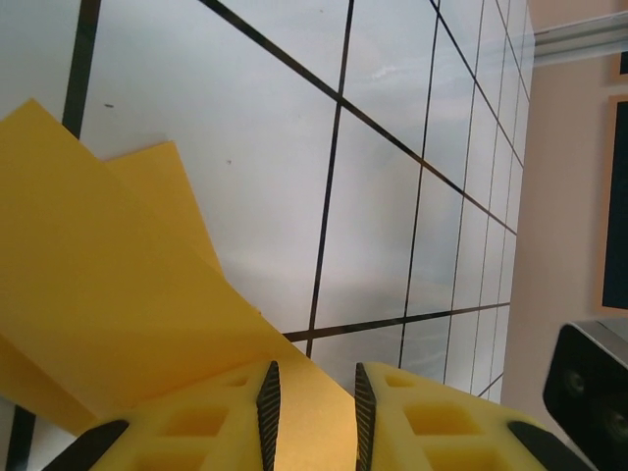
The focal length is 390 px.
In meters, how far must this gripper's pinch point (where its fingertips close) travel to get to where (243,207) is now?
0.059

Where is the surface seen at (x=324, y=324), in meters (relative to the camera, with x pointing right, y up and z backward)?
(0.005, -0.038, -0.169)

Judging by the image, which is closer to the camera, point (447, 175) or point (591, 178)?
point (447, 175)

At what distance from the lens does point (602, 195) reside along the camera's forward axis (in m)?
0.566

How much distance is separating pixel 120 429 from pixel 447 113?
0.927ft

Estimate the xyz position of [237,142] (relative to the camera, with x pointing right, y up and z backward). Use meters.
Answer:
(-0.023, 0.030, -0.122)

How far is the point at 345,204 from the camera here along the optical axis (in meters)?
0.176

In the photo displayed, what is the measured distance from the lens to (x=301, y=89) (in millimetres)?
145

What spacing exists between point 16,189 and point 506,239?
52.9 centimetres

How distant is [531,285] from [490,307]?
19.9 centimetres

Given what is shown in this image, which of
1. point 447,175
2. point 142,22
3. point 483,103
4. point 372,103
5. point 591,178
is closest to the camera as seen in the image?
point 142,22

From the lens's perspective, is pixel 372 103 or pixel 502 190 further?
pixel 502 190

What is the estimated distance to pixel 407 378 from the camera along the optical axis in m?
0.080

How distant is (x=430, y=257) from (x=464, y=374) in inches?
6.65

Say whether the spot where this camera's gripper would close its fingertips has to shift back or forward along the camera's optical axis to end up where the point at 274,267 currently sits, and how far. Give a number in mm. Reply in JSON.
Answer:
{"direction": "forward", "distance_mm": 46}

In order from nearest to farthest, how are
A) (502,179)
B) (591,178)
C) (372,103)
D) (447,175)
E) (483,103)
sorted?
(372,103) < (447,175) < (483,103) < (502,179) < (591,178)

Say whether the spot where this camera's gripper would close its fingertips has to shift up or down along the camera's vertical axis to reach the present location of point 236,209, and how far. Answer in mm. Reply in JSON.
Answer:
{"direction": "up", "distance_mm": 43}

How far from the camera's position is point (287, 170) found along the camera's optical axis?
0.466 ft

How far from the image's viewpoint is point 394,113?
0.691 feet

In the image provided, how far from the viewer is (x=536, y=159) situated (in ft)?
2.013

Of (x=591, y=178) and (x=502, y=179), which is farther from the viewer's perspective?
(x=591, y=178)

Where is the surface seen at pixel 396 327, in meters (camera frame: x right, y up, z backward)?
(0.051, -0.054, -0.233)

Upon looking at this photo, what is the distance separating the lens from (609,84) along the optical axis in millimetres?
579

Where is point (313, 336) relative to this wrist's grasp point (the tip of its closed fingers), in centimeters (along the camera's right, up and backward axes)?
(-0.1, -0.7, -6.9)

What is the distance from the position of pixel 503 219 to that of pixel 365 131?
0.364 m

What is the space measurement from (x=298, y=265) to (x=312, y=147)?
4.7 centimetres

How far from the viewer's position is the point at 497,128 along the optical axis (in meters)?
0.420
